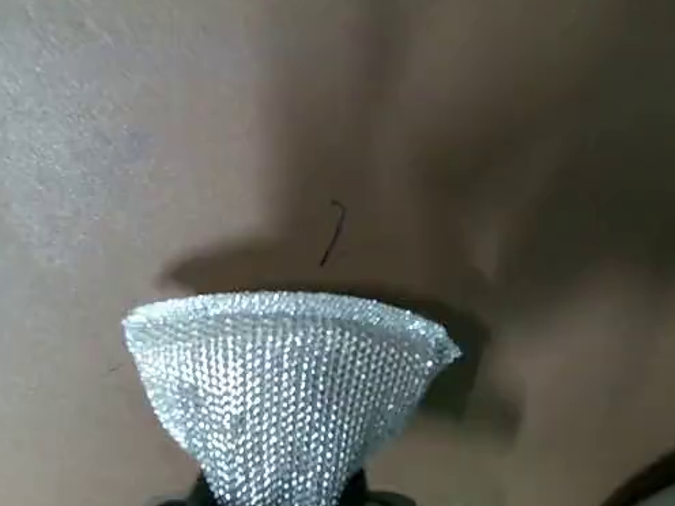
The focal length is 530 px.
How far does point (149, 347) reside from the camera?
125 millimetres

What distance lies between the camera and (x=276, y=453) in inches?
4.41

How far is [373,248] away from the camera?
126 mm

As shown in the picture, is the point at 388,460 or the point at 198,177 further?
the point at 388,460

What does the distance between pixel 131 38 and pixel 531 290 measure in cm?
10.6

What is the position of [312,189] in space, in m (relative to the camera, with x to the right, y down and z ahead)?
(-0.006, -0.014, 0.117)

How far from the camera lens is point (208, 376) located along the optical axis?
0.385 feet

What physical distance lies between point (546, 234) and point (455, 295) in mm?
27

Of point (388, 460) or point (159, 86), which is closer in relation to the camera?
point (159, 86)

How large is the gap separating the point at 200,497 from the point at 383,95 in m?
0.095

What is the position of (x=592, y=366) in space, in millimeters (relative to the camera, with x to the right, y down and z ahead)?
(73, 33, 152)

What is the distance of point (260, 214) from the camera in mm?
121

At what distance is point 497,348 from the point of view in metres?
0.148

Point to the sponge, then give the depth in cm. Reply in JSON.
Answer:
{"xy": [286, 385], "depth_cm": 11.5}

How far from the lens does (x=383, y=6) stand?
0.093m

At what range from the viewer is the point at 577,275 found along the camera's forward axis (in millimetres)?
131
